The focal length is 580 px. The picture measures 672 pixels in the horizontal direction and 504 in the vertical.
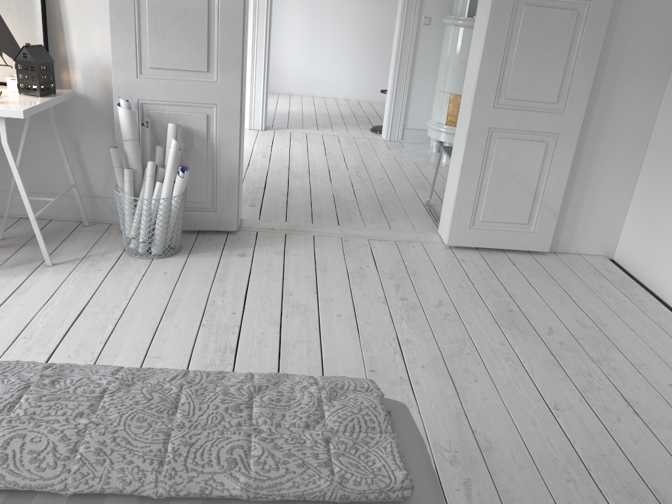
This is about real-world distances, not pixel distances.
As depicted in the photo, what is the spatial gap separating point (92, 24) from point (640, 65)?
9.99 ft

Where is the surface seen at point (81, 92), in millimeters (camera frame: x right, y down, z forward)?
(-1407, -867, 3211)

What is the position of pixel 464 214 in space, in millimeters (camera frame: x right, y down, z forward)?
(785, -219, 3562)

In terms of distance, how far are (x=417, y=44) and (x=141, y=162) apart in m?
3.92

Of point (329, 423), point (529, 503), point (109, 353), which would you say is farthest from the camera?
point (109, 353)

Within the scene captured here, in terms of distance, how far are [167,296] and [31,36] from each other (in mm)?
1568

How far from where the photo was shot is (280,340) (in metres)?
2.53

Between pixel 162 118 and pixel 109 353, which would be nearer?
pixel 109 353

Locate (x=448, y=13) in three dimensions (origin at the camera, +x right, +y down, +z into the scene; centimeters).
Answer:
(116, -244, 601)

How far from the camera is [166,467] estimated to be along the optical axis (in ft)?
3.22

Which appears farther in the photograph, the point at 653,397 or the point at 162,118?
the point at 162,118

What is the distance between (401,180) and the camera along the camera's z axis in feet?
16.5

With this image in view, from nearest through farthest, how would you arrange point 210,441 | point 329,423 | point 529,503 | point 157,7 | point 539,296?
point 210,441 → point 329,423 → point 529,503 → point 157,7 → point 539,296

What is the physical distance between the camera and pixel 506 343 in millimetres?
2645

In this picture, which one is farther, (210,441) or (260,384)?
(260,384)

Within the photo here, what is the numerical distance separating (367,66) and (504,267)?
6133 millimetres

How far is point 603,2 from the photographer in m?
3.13

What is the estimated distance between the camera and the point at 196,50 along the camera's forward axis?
3.08 meters

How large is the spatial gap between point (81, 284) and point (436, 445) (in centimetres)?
182

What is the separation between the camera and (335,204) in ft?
14.0

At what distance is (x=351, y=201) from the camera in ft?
14.3

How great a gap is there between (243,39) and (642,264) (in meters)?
2.67

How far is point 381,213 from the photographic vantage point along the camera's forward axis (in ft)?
13.6
